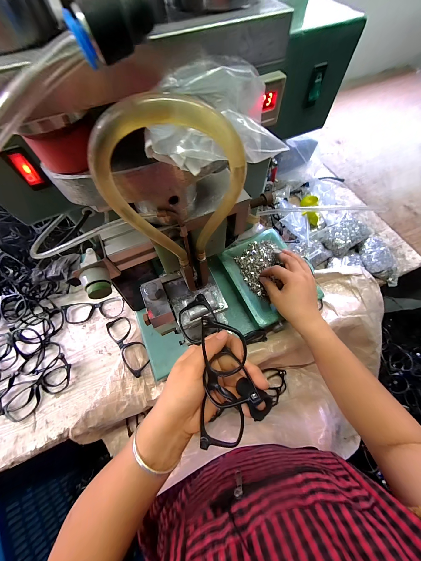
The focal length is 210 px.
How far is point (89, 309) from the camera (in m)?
0.485
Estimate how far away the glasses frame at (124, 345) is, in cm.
44.5
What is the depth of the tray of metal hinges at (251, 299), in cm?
44.3
